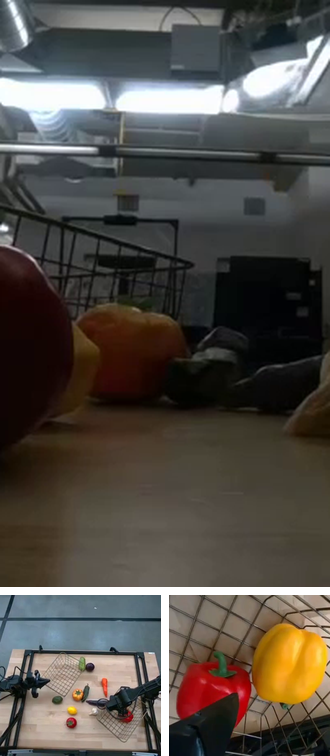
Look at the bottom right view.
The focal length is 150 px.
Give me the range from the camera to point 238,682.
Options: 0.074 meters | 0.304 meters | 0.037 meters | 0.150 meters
0.150 meters
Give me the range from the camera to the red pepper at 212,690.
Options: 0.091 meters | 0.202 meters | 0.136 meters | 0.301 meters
0.136 meters
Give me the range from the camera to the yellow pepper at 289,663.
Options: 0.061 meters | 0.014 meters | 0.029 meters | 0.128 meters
0.128 meters
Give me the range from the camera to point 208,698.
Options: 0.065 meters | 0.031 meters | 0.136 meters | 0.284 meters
0.136 meters
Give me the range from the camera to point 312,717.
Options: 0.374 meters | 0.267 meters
0.267 meters
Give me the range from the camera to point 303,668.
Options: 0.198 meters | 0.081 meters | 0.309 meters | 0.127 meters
0.127 meters
